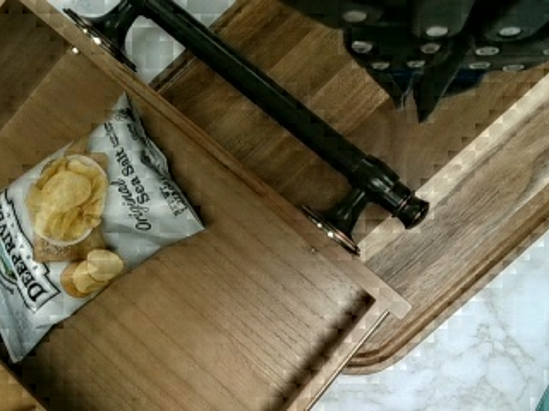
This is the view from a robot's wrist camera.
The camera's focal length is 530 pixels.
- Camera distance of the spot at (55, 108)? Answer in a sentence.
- Measured from the camera, the spot at (55, 108) is 18.5 in away.
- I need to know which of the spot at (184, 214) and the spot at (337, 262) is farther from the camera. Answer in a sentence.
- Out of the spot at (184, 214) and the spot at (337, 262), the one further from the camera is the spot at (184, 214).
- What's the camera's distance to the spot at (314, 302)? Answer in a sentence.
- The distance from the camera to the spot at (314, 302) is 16.3 in.
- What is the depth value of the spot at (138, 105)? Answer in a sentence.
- In this image, the depth of the spot at (138, 105) is roughly 17.4 in.
